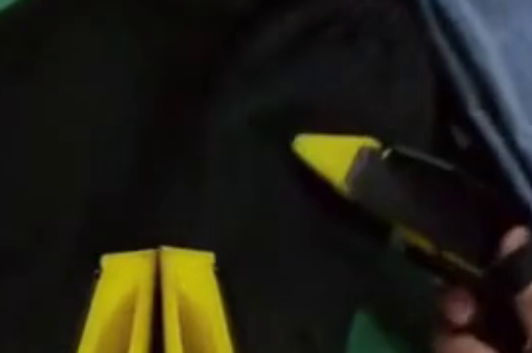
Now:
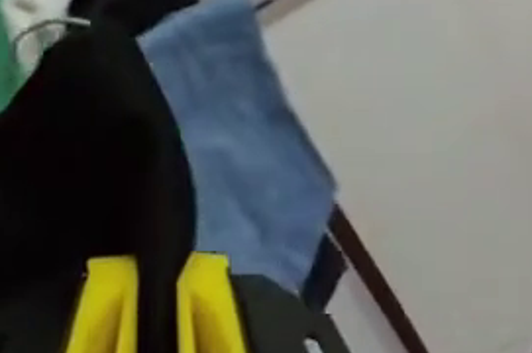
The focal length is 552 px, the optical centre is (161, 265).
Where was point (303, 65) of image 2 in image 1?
out of view
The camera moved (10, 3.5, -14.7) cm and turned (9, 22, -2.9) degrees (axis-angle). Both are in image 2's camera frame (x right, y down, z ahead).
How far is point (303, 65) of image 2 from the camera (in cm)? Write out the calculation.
Match in image 1: out of view, so can't triangulate
Estimated depth: about 243.7 cm
